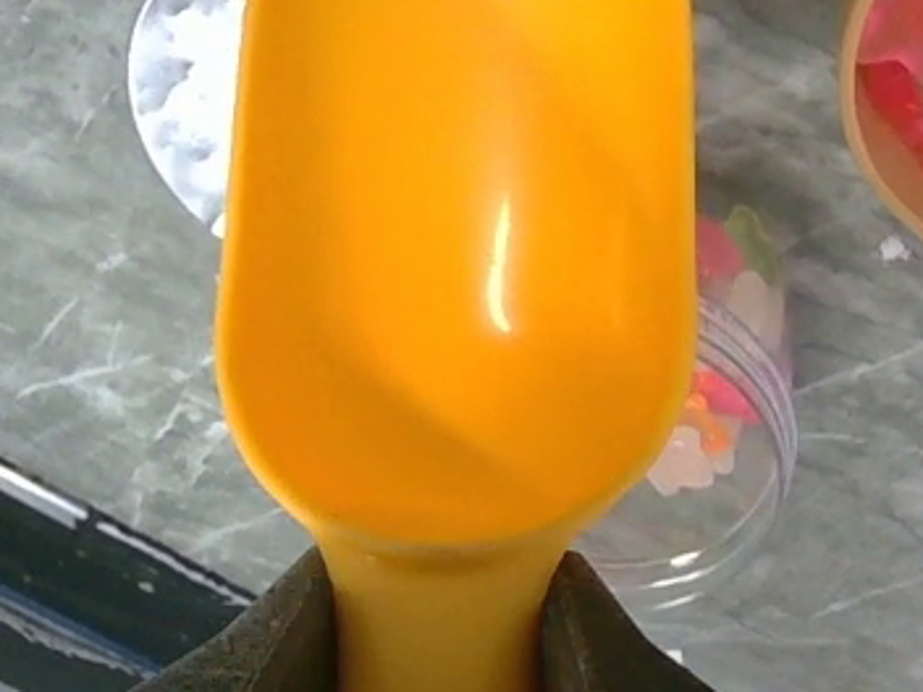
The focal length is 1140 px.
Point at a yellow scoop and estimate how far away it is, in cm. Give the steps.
Pixel: (454, 279)
Opposite edges: (232, 424), (667, 424)
Apparent size = 667 - 232 = 435 px
Real size ~ 5.1 cm
Distance = focal length * real size / apparent size = 1140 * 5.1 / 435 = 13.4 cm
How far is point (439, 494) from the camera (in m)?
0.127
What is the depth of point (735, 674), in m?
0.363
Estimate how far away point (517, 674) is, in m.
0.124
